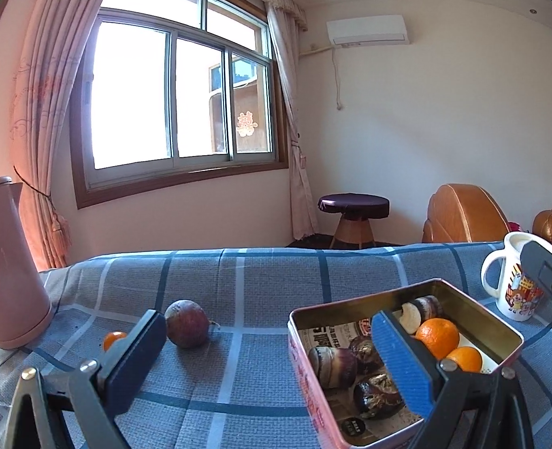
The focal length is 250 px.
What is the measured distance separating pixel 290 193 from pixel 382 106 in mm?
1270

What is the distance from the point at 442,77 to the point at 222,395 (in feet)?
8.78

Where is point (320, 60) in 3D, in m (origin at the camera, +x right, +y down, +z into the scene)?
(0.472, -1.728, 2.164)

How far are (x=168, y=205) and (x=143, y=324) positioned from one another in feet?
4.24

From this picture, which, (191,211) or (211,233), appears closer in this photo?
(191,211)

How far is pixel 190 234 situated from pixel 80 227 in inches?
26.72

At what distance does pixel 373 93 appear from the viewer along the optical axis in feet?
6.66

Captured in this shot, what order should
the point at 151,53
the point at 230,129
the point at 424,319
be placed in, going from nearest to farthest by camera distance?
the point at 424,319
the point at 151,53
the point at 230,129

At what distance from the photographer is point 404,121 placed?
6.453 feet

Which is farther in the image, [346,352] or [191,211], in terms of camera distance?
[191,211]

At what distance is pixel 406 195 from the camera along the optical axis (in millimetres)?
2144

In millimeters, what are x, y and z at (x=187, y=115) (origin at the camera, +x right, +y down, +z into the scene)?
(-557, -709, 1411)

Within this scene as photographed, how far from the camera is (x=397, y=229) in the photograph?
2260 millimetres

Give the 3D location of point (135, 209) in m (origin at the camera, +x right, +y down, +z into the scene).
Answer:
(-0.692, -0.085, 1.081)

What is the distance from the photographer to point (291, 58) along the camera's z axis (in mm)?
1954

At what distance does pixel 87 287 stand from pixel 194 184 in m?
1.19

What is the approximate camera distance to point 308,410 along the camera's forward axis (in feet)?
0.50

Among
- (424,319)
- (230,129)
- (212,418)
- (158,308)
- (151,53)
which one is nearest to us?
(212,418)

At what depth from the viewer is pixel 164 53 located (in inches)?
45.19

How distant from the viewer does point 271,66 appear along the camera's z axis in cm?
199.8

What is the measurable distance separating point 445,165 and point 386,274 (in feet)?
7.31

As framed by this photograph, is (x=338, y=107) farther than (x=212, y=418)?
Yes

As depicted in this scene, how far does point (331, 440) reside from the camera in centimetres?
10.0
